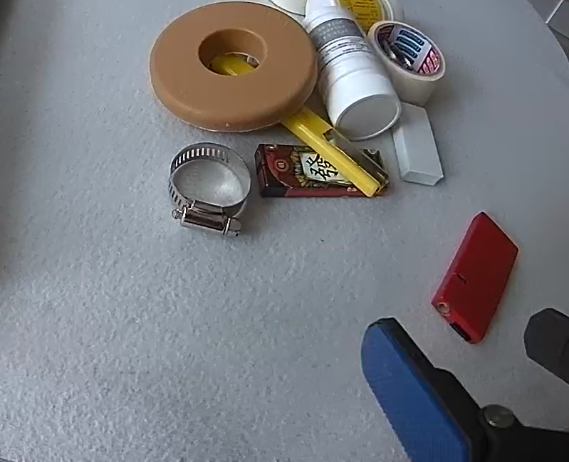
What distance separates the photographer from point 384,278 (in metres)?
0.204

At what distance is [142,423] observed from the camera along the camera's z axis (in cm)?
14.4

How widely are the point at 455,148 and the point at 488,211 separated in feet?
0.148

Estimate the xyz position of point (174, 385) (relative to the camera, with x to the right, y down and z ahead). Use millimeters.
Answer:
(-39, 59, 154)

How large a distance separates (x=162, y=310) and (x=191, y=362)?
2.4cm

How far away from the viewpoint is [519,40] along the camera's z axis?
1.246ft

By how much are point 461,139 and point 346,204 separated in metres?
0.112

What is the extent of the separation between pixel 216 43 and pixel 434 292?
168mm

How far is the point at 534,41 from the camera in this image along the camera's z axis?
15.57 inches

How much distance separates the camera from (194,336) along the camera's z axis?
0.542 ft

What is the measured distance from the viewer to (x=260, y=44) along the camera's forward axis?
20.9cm

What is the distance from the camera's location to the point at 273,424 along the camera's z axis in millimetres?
159

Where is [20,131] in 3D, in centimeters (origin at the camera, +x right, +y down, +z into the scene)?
(-12.3, -4.7, 17.6)

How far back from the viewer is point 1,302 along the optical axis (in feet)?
0.469

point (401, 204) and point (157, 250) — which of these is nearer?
point (157, 250)

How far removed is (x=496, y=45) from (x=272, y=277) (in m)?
0.328

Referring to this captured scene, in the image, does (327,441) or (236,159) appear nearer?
(327,441)

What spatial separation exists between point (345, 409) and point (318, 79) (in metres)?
0.161

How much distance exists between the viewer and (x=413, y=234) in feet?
0.725

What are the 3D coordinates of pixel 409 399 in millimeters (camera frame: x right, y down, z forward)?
(30, 38, 93)

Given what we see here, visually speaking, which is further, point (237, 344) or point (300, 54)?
point (300, 54)

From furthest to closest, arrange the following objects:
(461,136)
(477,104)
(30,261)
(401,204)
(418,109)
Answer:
(477,104), (461,136), (418,109), (401,204), (30,261)

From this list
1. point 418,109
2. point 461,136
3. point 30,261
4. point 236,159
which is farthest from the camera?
point 461,136
